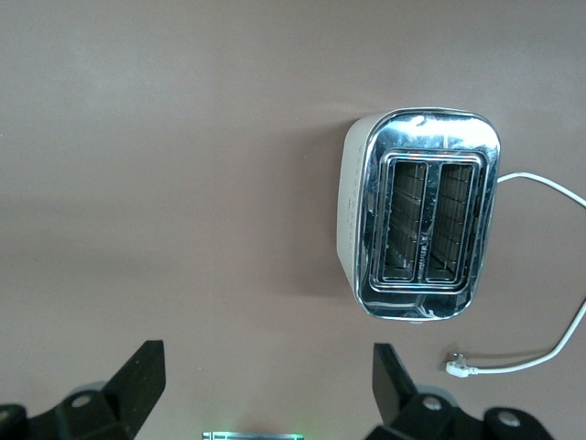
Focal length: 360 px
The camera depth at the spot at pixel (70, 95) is 20.6 in.
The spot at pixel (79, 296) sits 23.7 in from the camera.
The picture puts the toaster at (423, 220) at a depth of 15.7 in.
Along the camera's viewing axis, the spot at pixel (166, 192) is 22.2 in out.
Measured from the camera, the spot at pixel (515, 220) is 23.3 in away.
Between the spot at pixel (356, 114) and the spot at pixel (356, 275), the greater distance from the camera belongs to the spot at pixel (356, 114).
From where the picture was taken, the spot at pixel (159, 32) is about 20.0 in away.
